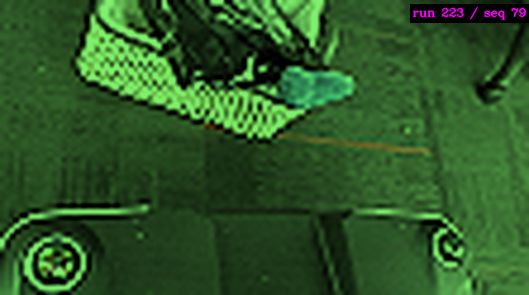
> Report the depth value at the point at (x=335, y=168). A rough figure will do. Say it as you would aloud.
Nine hundred seventy-two millimetres
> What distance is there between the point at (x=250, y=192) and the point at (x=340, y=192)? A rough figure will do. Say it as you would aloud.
Two hundred twenty-six millimetres
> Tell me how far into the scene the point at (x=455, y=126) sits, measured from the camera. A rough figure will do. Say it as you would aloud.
One thousand two hundred fifteen millimetres
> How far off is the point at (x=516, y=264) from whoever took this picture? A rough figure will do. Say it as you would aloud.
One thousand one hundred fifty-two millimetres
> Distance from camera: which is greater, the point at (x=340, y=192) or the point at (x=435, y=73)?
The point at (x=435, y=73)
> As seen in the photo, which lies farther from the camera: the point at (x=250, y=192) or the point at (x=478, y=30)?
The point at (x=478, y=30)
